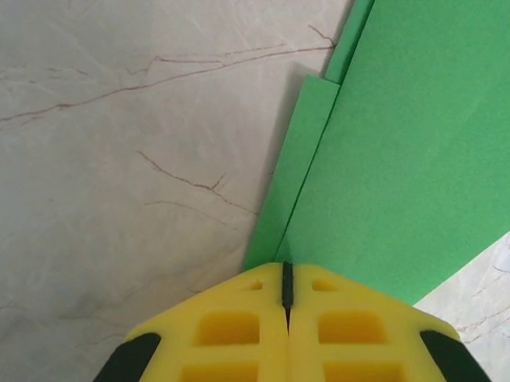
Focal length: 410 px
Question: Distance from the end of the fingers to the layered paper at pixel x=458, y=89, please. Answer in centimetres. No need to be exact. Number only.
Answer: 7

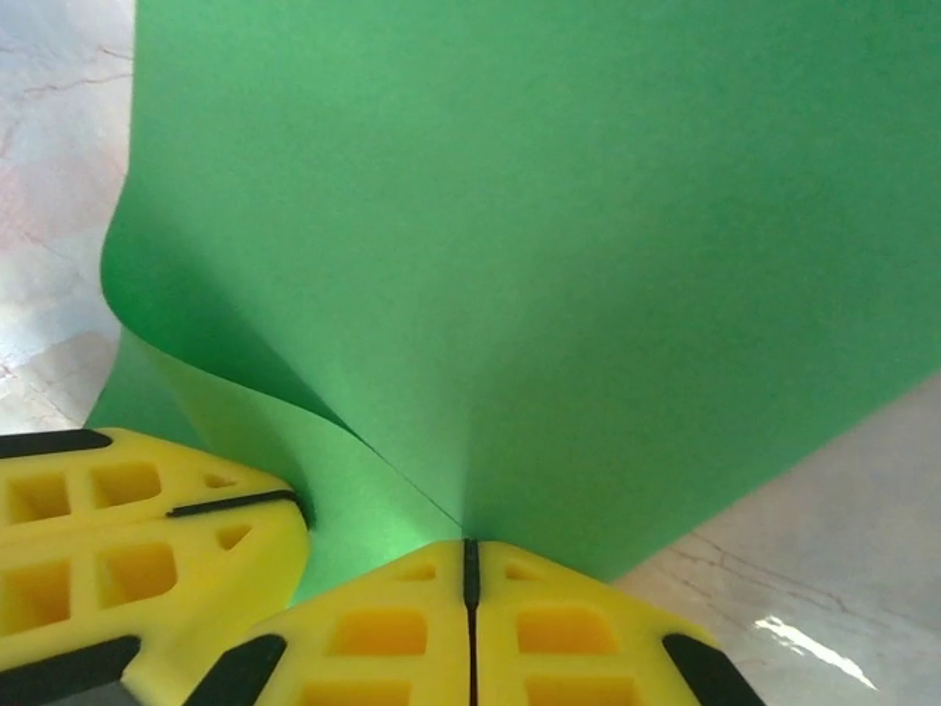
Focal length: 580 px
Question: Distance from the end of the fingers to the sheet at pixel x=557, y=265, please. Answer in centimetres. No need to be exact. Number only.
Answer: 5

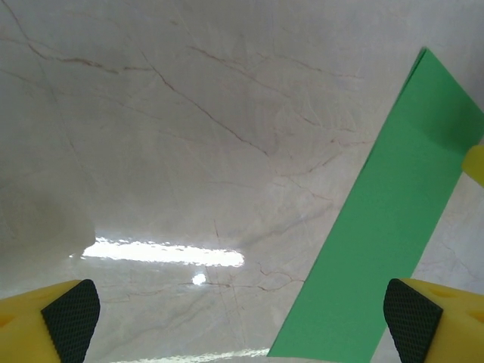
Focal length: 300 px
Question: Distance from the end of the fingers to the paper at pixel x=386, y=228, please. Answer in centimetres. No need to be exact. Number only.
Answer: 14

